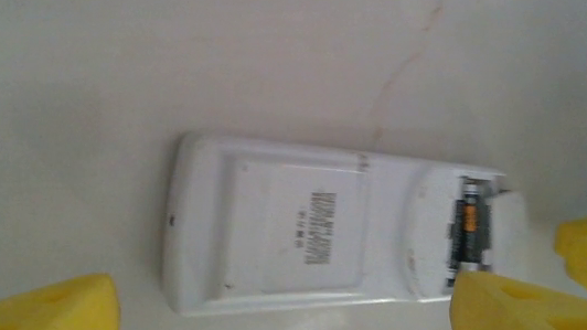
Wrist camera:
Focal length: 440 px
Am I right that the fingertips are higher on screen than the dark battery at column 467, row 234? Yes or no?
No.
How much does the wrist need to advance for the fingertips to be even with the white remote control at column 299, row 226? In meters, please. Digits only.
0.043
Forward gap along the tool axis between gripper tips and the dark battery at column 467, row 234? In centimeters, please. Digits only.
7.1
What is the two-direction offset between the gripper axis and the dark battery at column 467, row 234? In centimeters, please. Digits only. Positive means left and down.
-7.5, 4.1
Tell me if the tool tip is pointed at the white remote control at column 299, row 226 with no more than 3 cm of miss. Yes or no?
Yes.
